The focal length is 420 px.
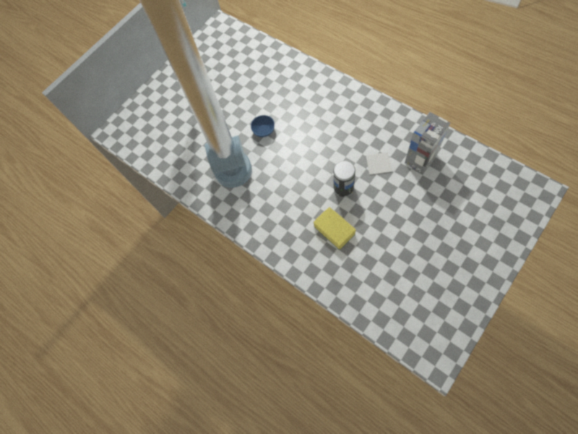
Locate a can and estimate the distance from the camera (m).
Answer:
(344, 179), 1.237 m

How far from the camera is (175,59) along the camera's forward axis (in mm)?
953

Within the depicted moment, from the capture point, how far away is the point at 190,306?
2.042m

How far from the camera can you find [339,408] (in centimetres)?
180.1

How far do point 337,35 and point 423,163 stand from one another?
5.319 ft

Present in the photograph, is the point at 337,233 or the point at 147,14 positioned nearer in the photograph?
the point at 147,14

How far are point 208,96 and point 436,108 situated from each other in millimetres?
1644

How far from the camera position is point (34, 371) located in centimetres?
199.9

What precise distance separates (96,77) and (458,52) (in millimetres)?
1997

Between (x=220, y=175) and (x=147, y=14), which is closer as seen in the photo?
(x=147, y=14)

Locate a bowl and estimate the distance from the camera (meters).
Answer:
(262, 126), 1.482 meters

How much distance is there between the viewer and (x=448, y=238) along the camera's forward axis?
1.260m

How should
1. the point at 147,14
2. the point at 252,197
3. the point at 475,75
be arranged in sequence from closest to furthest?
the point at 147,14
the point at 252,197
the point at 475,75

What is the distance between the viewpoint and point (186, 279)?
209.7 cm

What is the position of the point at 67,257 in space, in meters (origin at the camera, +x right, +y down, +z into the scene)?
(-1.161, 0.214, 2.211)

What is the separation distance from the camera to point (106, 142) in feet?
5.019

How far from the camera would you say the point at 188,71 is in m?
0.984

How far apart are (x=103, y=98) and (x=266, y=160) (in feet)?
2.079

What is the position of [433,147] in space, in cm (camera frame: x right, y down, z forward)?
(42.0, -20.2, 122.3)

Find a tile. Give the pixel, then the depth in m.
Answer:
(378,163), 1.377 m

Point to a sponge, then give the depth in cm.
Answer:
(334,228), 126.8 cm
